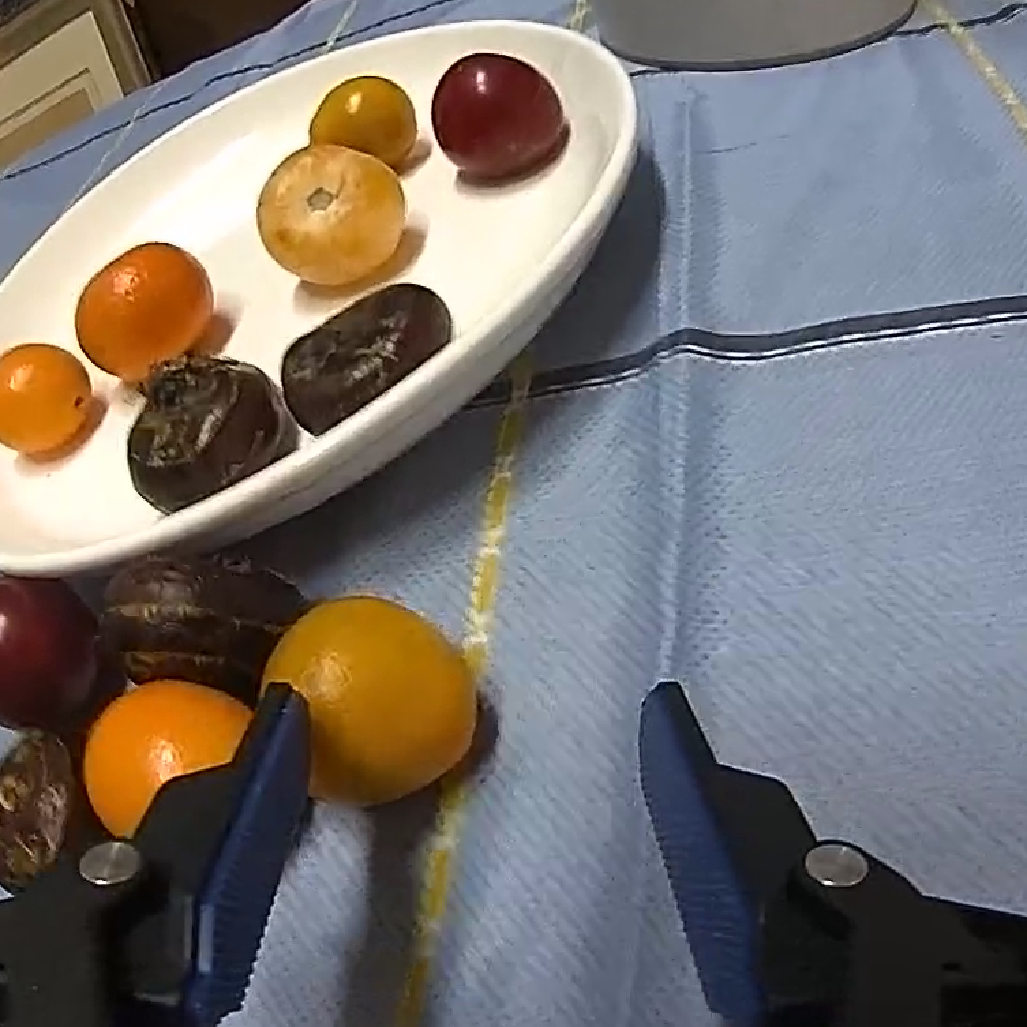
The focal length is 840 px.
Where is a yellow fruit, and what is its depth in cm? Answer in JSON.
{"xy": [385, 685], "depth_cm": 13.0}
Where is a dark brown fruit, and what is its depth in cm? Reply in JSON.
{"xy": [210, 427], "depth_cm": 18.5}
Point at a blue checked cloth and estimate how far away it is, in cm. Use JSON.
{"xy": [854, 464], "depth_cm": 15.6}
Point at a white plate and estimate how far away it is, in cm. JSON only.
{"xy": [225, 162], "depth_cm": 32.9}
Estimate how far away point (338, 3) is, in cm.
49.4
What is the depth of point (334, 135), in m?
0.266
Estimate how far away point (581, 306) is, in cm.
21.3
